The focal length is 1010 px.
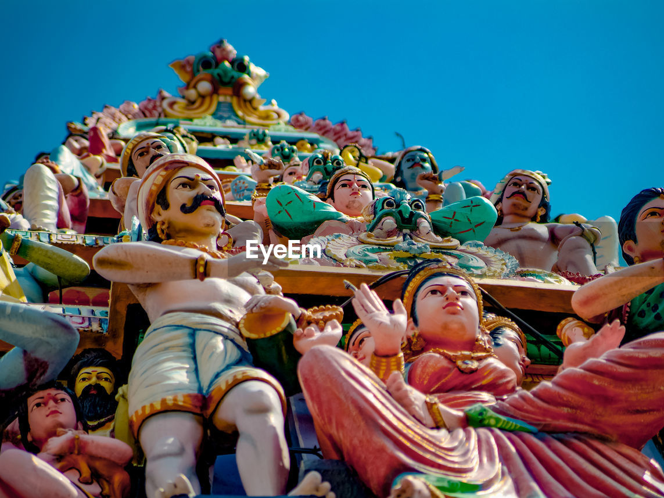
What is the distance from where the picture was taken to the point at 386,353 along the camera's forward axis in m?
5.17

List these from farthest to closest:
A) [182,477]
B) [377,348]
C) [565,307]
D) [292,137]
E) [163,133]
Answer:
[292,137], [163,133], [565,307], [377,348], [182,477]

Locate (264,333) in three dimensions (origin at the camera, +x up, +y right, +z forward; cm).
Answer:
(-44, -35, 530)

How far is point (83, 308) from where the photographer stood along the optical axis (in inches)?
270

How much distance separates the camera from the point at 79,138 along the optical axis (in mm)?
16859

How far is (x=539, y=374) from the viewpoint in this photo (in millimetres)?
6596

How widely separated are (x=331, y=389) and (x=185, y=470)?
2.48ft

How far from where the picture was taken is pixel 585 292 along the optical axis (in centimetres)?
575

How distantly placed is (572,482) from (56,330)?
2740mm

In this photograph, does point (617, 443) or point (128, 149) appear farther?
point (128, 149)

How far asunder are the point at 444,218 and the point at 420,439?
4630mm

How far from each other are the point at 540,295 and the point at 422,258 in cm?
106

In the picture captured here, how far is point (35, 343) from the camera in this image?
5343mm

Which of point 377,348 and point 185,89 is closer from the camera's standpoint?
point 377,348

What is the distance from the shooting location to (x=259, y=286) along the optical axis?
6.06 meters

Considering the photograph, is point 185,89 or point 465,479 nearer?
point 465,479

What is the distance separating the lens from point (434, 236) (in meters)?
8.29

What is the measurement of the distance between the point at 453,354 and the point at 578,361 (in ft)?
2.17

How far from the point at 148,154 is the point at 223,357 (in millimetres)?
5434

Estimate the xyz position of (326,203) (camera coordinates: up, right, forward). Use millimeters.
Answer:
(429, -55, 9602)

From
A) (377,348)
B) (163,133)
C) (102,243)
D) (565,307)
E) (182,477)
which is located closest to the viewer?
(182,477)

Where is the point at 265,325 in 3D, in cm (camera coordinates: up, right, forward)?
(-40, -35, 533)

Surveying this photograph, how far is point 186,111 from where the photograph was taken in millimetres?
18817
